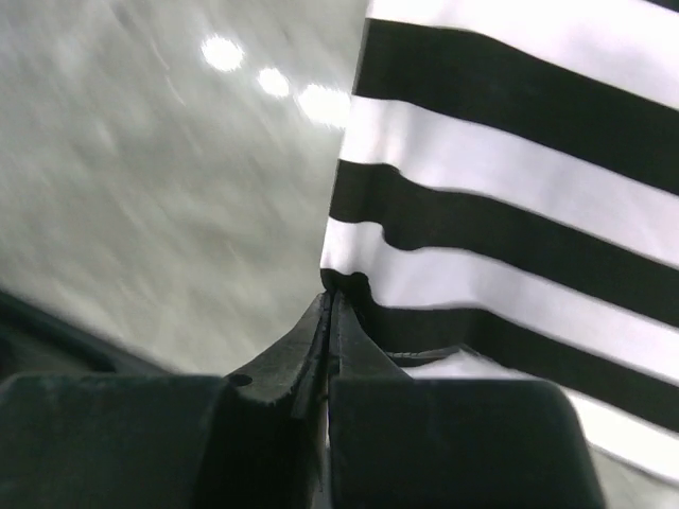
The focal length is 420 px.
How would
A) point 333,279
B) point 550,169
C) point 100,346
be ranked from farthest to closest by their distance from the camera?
point 100,346
point 333,279
point 550,169

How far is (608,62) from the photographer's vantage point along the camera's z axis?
0.105m

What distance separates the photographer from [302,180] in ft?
0.459

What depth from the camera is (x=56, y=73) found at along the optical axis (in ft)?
0.461

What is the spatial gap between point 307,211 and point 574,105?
0.086 meters

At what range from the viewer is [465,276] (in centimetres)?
14.2

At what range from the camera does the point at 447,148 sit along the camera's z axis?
12.4 cm

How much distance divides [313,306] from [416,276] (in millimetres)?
38

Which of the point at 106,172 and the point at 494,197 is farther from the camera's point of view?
the point at 106,172

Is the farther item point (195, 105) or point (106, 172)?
point (106, 172)

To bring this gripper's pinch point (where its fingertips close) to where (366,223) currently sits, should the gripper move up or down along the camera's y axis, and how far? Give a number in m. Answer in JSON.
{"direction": "up", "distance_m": 0.028}

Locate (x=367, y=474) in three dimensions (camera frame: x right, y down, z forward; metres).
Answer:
(0.001, 0.016, 0.029)

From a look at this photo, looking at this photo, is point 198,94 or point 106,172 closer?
point 198,94

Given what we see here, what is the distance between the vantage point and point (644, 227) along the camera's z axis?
123 mm

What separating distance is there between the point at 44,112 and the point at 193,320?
0.319ft

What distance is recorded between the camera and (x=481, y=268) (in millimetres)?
140

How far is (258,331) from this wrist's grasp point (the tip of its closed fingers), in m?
0.046

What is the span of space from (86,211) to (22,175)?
0.093ft

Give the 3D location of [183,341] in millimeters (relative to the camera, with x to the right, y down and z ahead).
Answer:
(-76, 41, 192)

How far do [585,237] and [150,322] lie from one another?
180 millimetres

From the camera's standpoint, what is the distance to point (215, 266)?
0.545ft

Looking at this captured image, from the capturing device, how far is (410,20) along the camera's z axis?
0.363ft

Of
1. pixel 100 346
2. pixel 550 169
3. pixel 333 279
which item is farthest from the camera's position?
pixel 100 346

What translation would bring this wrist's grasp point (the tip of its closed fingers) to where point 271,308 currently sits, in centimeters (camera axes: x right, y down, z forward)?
(-2.6, 0.4, 2.1)

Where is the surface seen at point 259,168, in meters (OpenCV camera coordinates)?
(-0.030, -0.029, 0.141)

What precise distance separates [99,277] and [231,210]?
8.0cm

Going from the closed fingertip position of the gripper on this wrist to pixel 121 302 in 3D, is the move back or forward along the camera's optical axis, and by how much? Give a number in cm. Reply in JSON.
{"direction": "forward", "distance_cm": 3.9}
